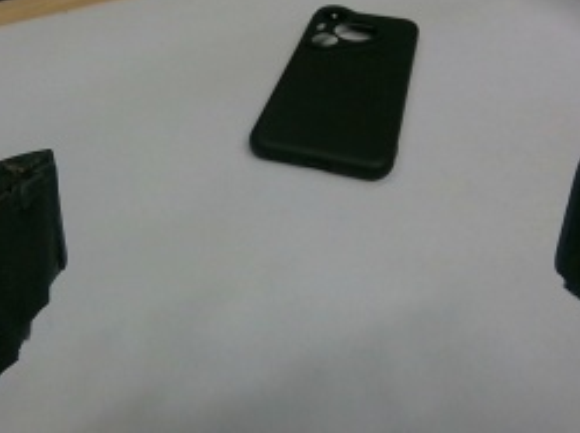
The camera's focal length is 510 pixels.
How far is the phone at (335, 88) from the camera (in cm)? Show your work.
Actual size ≈ 7.5 cm
Edge pixels: (281, 78), (404, 103)
Size in the image = √((404 - 281)² + (103 - 78)²) = 126 px
Depth = focal length · actual size / size in the image = 510 · 7.5 / 126 = 30.4 cm
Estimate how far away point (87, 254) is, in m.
0.229
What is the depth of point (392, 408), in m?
0.177
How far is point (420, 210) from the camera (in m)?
0.245
